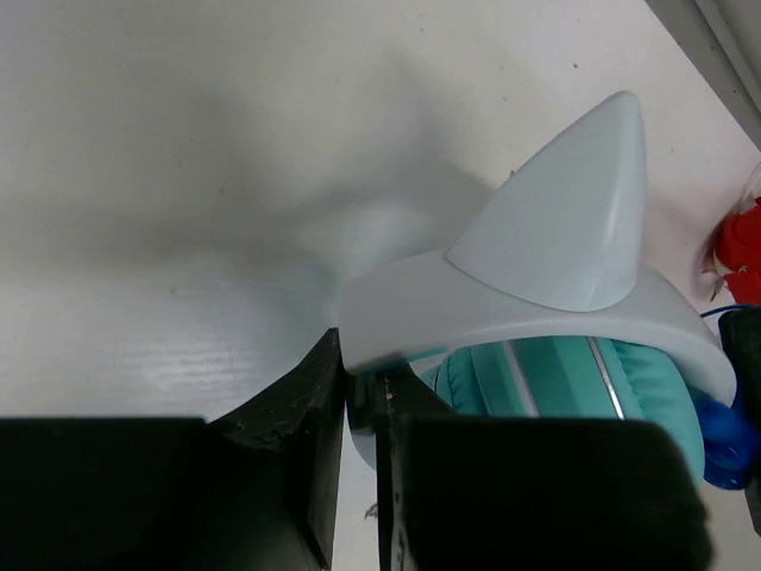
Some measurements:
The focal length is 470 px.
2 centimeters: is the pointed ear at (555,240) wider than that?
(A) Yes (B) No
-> (A)
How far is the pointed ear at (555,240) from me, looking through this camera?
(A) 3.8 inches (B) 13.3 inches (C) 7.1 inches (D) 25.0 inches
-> (A)
